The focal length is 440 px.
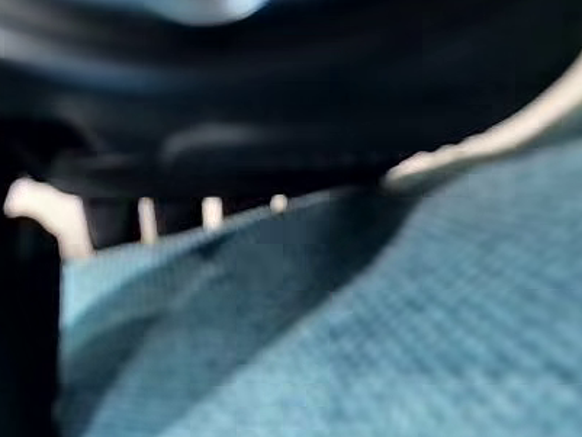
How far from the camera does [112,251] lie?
11.7cm

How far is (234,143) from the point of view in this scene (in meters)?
0.064

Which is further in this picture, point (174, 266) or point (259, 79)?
point (174, 266)

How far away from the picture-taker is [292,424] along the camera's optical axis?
67 mm

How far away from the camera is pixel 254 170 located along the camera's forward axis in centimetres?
7.3

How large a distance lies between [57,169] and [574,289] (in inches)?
2.81

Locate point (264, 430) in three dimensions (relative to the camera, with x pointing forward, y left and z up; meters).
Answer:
(0.068, 0.004, -0.035)

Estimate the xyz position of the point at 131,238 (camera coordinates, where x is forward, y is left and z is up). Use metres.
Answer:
(0.122, 0.046, -0.006)

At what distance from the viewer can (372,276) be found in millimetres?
73

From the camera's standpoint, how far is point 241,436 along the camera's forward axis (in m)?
0.070

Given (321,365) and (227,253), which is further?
(227,253)

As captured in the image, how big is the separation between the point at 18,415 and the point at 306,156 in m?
0.067

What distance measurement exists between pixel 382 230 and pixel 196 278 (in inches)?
1.73

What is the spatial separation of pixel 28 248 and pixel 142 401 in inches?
1.50

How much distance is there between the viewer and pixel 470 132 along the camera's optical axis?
0.228 feet

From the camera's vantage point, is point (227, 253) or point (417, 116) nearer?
point (417, 116)

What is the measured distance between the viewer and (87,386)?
91 mm

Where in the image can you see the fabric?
(425, 399)
